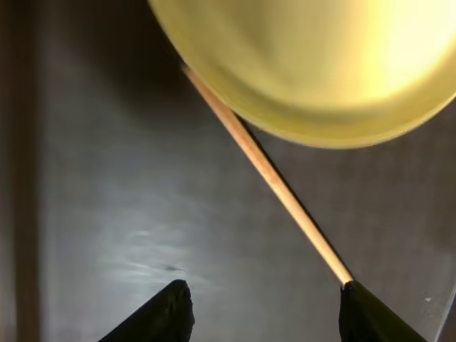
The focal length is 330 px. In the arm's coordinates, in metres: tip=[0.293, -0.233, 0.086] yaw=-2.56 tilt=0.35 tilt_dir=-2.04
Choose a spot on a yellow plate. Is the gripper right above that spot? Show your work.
Yellow plate: pixel (336, 71)
Spot straight below the gripper: (209, 198)
Offset right in the picture: about 0.070 m
Offset up in the picture: about 0.068 m
Picture right, in the arm's axes = (cos(yaw), sin(yaw)) = (cos(-2.56), sin(-2.56)) = (-0.836, -0.549)
Picture up, in the arm's axes = (-sin(yaw), cos(yaw)) = (0.549, -0.836)
Move = offset right * picture right + offset up * picture up = 0.070 * (-0.836, -0.549) + 0.068 * (0.549, -0.836) = (-0.021, -0.095) m
Target = tip + move = (0.293, -0.233) + (-0.021, -0.095) = (0.272, -0.328) m
Length of the move = sqrt((-0.021)^2 + (-0.095)^2) = 0.097 m
Lined up (within 0.02 m)? 0.097 >= 0.02, so no
